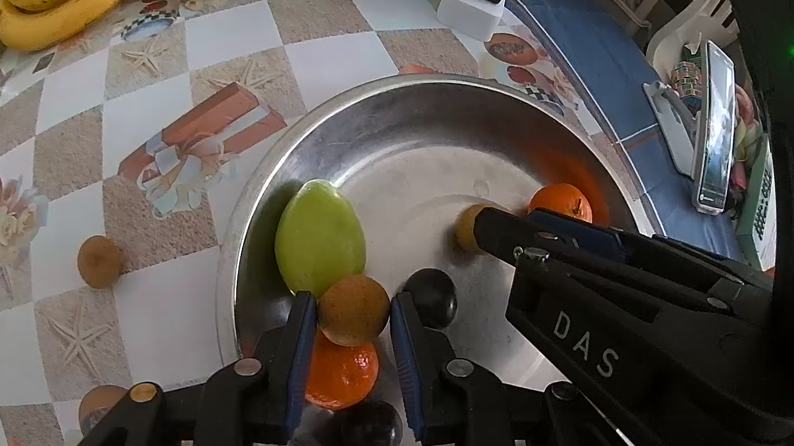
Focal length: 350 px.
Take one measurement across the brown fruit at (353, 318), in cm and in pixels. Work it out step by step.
True size: about 2.6 cm
Opposite edges: (353, 274), (353, 346)
Size in the image = 346 - 274 = 72 px
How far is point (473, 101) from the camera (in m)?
0.186
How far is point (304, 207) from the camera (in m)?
0.147
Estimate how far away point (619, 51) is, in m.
0.283
